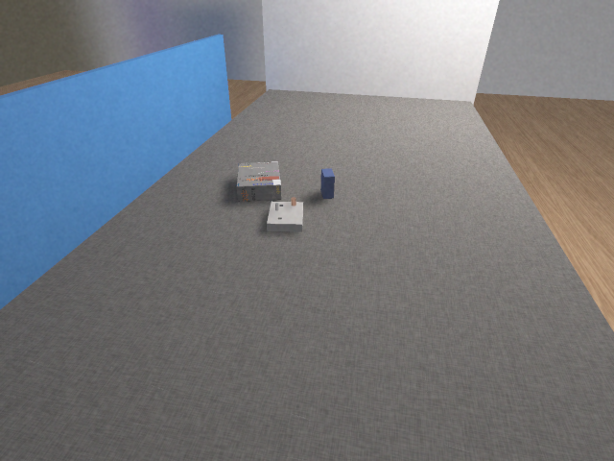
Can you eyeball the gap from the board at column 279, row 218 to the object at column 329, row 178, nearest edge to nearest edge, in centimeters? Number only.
6

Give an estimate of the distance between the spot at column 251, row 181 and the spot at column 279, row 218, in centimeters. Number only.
13

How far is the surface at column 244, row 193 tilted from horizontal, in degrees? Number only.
90

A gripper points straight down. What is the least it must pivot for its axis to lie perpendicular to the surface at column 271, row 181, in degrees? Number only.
2

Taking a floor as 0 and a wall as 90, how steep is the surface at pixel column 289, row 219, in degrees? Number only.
2

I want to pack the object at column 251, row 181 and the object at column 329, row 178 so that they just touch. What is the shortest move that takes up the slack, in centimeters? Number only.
9

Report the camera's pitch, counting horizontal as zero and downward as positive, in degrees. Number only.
33

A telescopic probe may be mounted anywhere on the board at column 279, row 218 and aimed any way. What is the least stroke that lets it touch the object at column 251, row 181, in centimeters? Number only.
3

